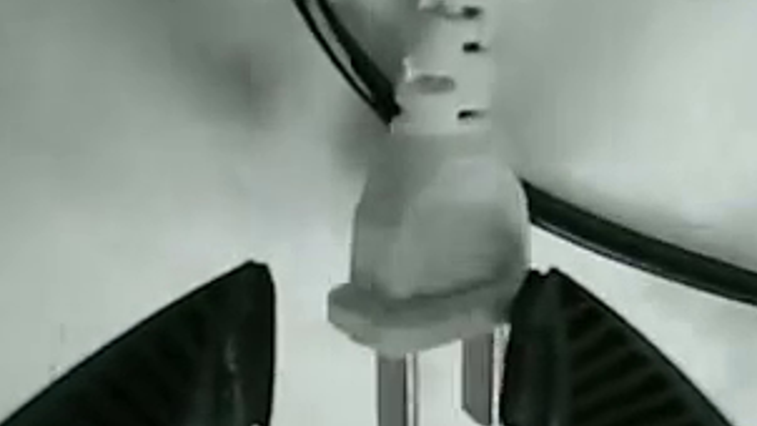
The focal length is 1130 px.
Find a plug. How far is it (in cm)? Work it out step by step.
Position in the image: (439, 219)
Edges: (359, 202), (528, 237)
Size in the image = √((528 − 359)² + (237 − 202)²) = 173 px
True size ≈ 1.9 cm
Depth = focal length × true size / size in the image = 1130 × 1.9 / 173 = 12.4 cm
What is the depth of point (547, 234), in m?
0.14
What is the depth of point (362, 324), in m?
0.12
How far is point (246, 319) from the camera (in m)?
0.12
